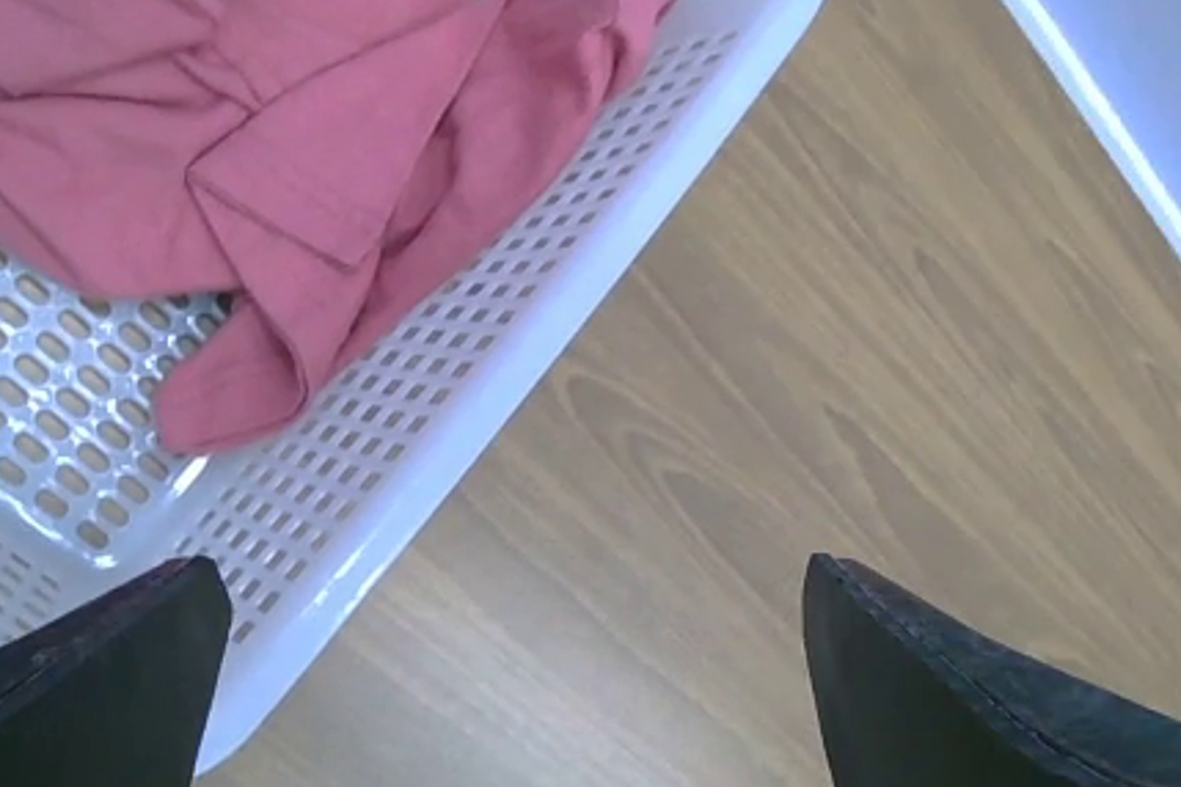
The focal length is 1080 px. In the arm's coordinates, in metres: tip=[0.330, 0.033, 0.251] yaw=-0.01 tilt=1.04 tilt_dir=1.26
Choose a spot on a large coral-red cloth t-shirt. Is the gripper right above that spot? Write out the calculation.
Large coral-red cloth t-shirt: at (163, 59)
Going straight down, the gripper lands at: (277, 563)
Offset right in the image ≈ -0.027 m
Offset up in the image ≈ 0.148 m
Image right, in the arm's axes = (cos(yaw), sin(yaw)) = (cos(-0.01), sin(-0.01)) = (1.000, -0.010)
Image up, in the arm's axes = (-sin(yaw), cos(yaw)) = (0.010, 1.000)
Move = offset right × image right + offset up × image up = -0.027 × (1.000, -0.010) + 0.148 × (0.010, 1.000) = (-0.026, 0.148) m
New position = tip + move = (0.330, 0.033) + (-0.026, 0.148) = (0.304, 0.181) m
Length of the move = √((-0.026)² + 0.148²) = 0.150 m
Lined up (within 0.02 m)? 0.150 ≥ 0.02, so no
